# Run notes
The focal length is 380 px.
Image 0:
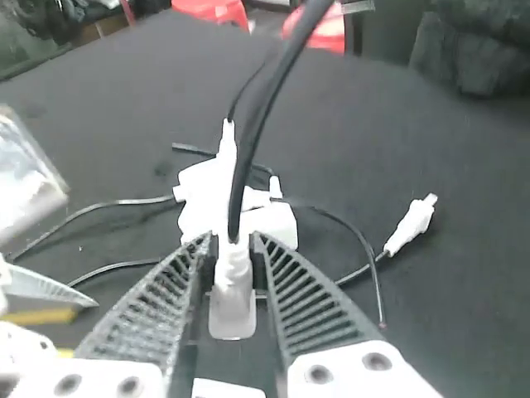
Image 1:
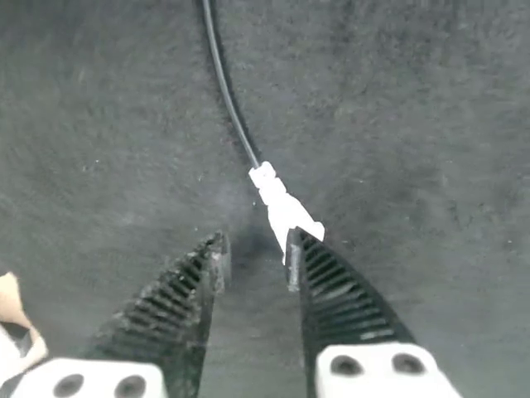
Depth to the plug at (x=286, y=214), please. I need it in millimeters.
152 millimeters
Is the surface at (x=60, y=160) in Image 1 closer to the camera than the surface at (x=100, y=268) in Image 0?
Yep
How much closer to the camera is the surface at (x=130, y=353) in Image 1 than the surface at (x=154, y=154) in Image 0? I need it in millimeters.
281 millimeters
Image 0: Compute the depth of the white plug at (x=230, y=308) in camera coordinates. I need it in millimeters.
118 millimeters
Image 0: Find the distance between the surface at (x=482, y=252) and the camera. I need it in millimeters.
244 millimeters
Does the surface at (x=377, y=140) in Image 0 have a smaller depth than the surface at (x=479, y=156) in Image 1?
Nope
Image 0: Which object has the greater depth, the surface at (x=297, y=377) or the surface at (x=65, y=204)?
The surface at (x=65, y=204)
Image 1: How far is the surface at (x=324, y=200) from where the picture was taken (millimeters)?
151 millimeters
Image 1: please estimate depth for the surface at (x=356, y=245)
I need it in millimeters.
161 millimeters
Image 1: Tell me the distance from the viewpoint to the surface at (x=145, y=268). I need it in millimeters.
165 millimeters
